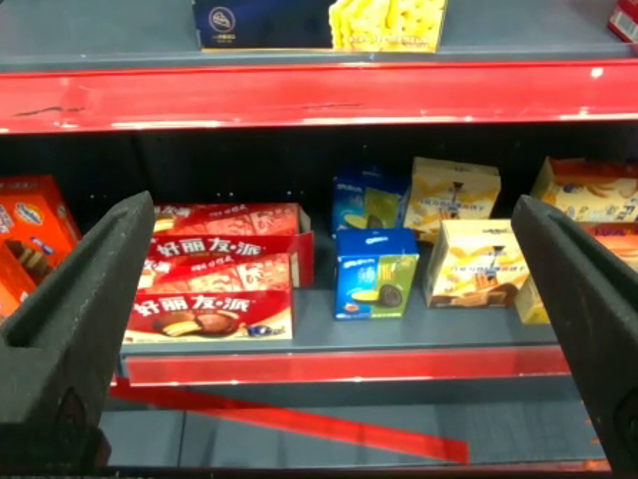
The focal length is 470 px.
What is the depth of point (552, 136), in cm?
70.8
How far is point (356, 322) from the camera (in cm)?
65.6
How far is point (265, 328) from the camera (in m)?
0.61
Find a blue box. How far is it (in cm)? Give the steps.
Location: (378, 250)
Endpoints: (338, 274), (414, 274)
Size in the image = 414 − 338 = 76 px
True size ≈ 9.7 cm
Distance = focal length × true size / size in the image = 470 × 9.7 / 76 = 60.0 cm
